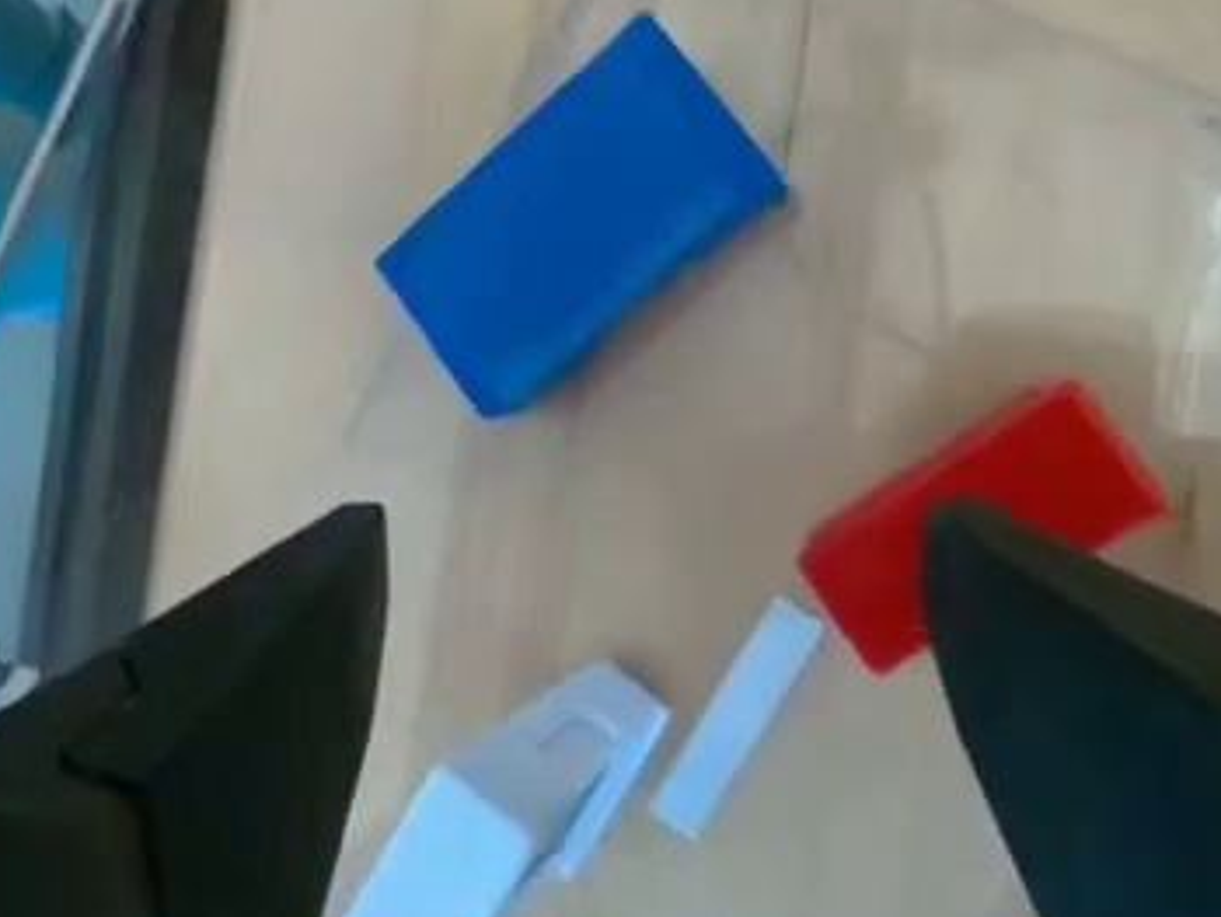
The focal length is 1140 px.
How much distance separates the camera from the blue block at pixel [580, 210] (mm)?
I'd say 182 mm.
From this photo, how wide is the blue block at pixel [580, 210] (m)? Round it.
0.04 m wide.
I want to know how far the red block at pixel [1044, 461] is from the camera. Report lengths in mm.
Around 148 mm.
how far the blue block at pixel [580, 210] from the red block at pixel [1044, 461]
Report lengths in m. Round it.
I get 0.08 m.
